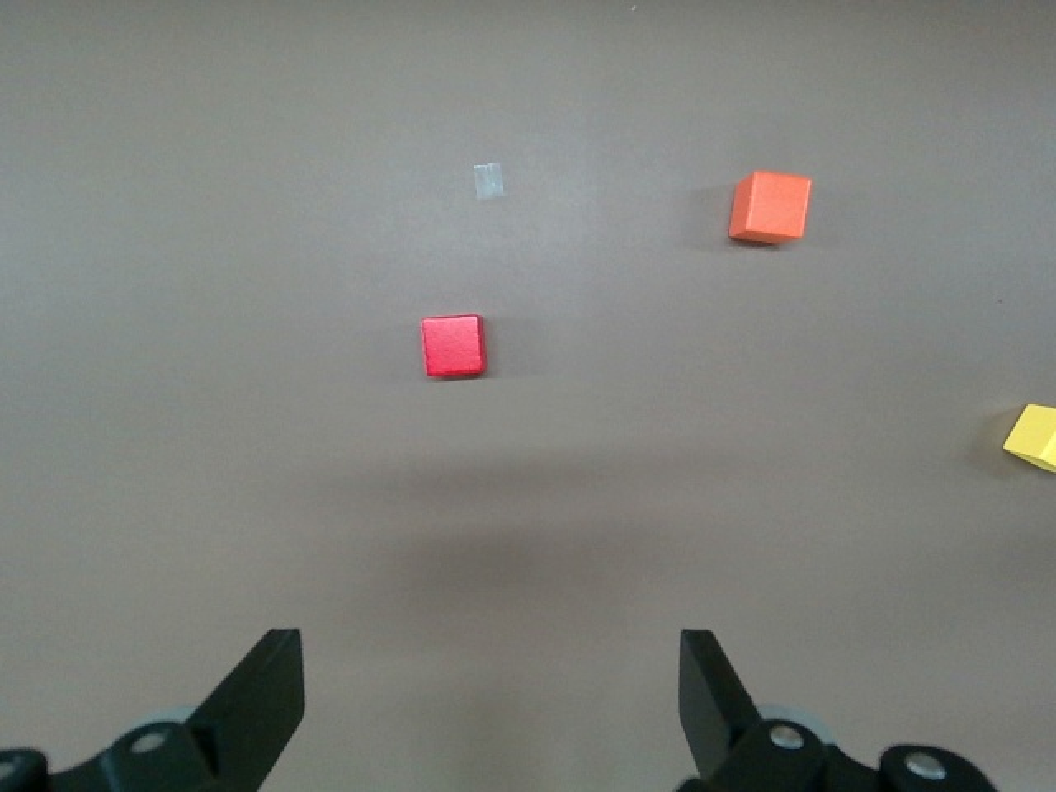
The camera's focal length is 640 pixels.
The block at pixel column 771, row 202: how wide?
6.2 cm
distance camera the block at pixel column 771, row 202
53.1 cm
